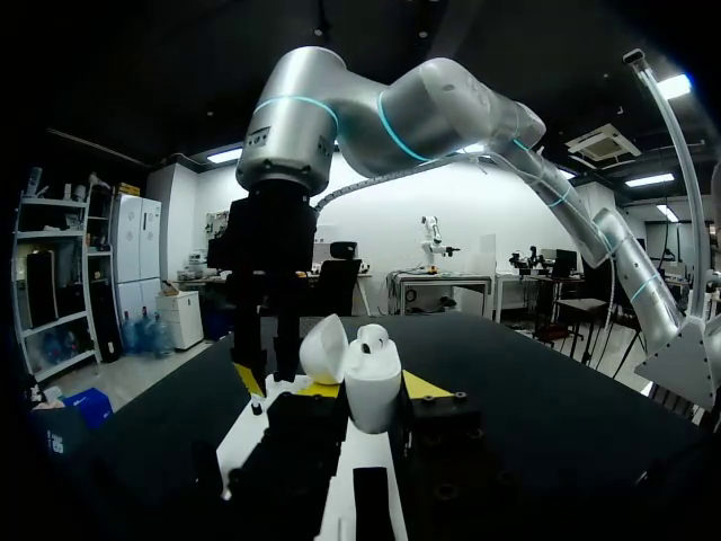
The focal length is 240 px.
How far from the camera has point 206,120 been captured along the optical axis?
222.1 centimetres

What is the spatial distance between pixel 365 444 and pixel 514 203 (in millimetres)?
3963

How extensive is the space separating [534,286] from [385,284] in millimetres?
2371

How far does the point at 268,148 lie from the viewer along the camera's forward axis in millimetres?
158

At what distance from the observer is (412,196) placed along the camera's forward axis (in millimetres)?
3078

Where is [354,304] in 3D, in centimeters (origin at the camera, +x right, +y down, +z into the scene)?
(-29.3, 27.2, 305.1)

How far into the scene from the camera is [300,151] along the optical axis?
0.556 ft

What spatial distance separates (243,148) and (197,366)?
35.6 cm

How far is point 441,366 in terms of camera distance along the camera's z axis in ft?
1.18

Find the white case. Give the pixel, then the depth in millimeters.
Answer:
(373, 393), 90 millimeters

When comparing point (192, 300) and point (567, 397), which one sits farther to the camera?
point (192, 300)

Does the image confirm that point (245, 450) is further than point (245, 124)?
No

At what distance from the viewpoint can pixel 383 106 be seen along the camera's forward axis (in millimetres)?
186

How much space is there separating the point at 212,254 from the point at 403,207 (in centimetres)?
310.1

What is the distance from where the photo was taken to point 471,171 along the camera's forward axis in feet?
10.20

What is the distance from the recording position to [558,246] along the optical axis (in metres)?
3.24

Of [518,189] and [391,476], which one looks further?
[518,189]

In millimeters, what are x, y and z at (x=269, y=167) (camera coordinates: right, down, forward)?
(-89, -97, 166)
